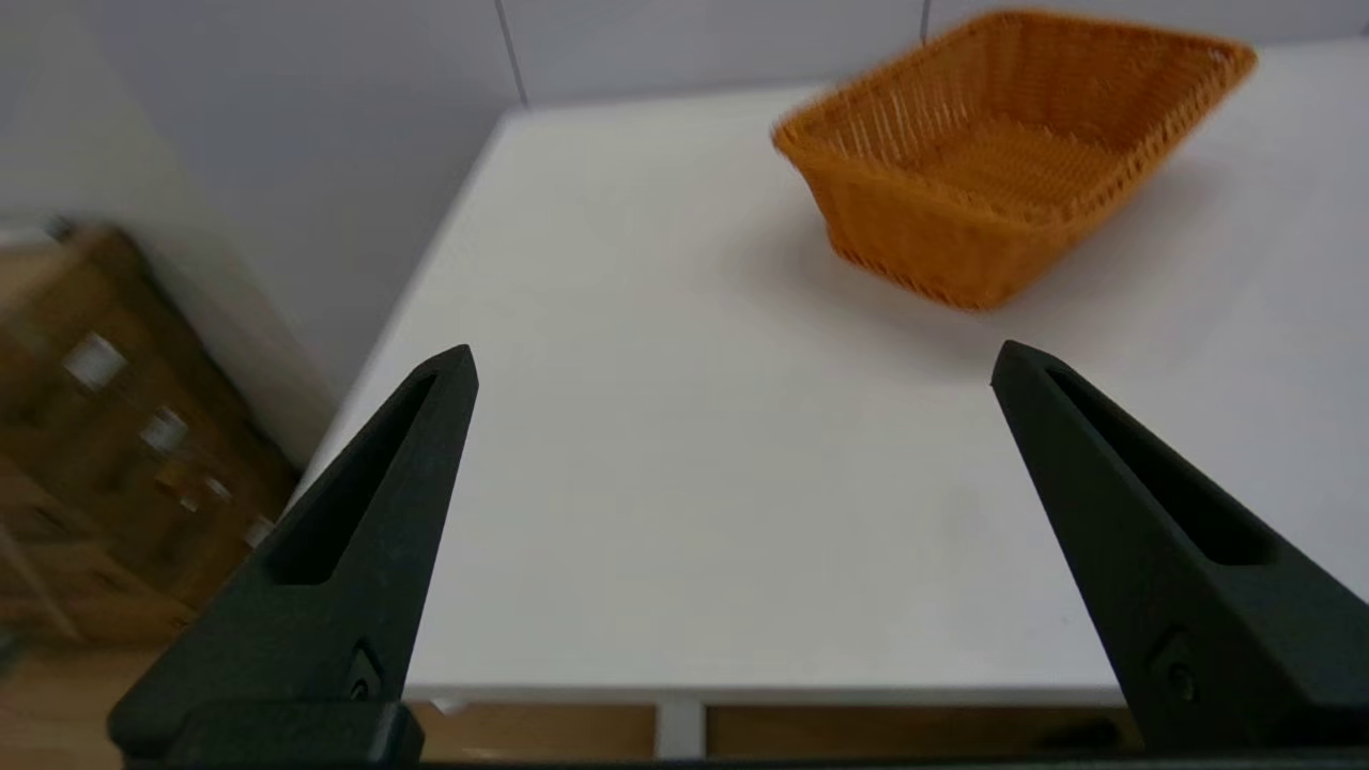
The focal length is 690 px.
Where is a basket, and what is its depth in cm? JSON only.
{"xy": [977, 151], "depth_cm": 55.1}
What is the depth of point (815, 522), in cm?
32.7
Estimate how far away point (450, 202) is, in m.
0.81
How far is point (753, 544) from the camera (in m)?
0.32
